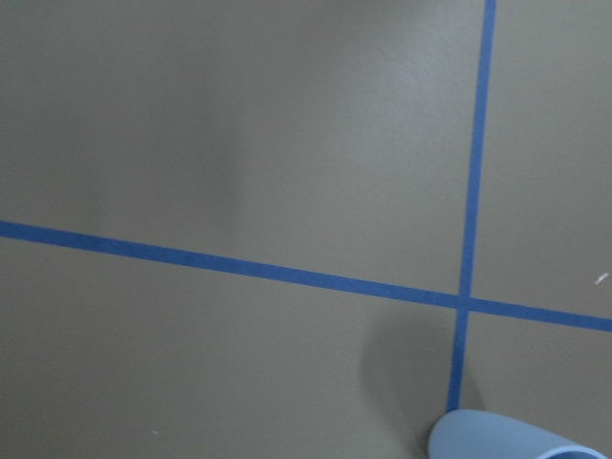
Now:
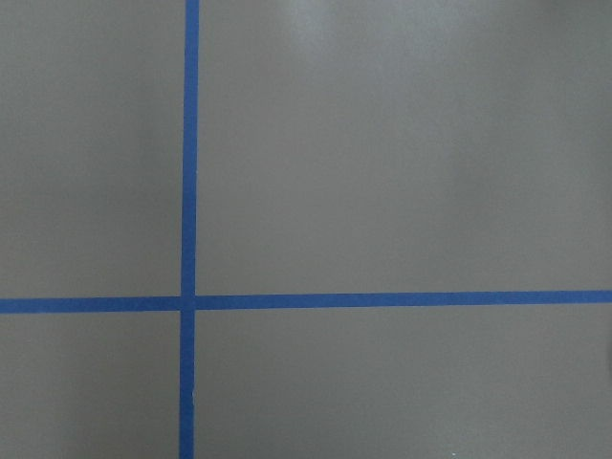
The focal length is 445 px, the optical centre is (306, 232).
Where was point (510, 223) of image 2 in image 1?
[277, 189]
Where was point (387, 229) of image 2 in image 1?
[130, 168]
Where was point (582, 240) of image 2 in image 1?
[357, 223]
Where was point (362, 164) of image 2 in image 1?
[116, 92]
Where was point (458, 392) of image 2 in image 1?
[174, 363]
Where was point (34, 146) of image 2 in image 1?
out of view
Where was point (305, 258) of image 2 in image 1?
[22, 183]
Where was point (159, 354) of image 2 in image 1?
out of view
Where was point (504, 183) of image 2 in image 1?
[280, 145]
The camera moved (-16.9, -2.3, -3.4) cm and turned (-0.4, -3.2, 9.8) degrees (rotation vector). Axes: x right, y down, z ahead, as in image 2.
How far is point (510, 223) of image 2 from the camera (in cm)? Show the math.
In image 1: (277, 189)
Lens distortion: small
Without the rotation = (277, 189) rotated by (0.4, 3.2, -9.8) degrees = (295, 189)
Disparity in x = 295 - 510 = -215 px
Pixels from centre = 295 - 306 = -11 px
Depth = (focal length * move right - pixels from centre * move ahead) / disparity = (445 * (-16.9) - (-11) * (-3.4)) / (-215) = (-7520.5 - 37.4) / (-215) = -7557.9 / (-215) = 35.2 cm
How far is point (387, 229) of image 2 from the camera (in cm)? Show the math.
In image 1: (130, 168)
Lens distortion: small
Without the rotation = (130, 168) rotated by (0.4, 3.2, -9.8) degrees = (150, 194)
Disparity in x = 150 - 387 = -237 px
Pixels from centre = 150 - 306 = -156 px
Depth = (focal length * move right - pixels from centre * move ahead) / disparity = (445 * (-16.9) - (-156) * (-3.4)) / (-237) = (-7520.5 - 530.4) / (-237) = -8050.9 / (-237) = 34.0 cm
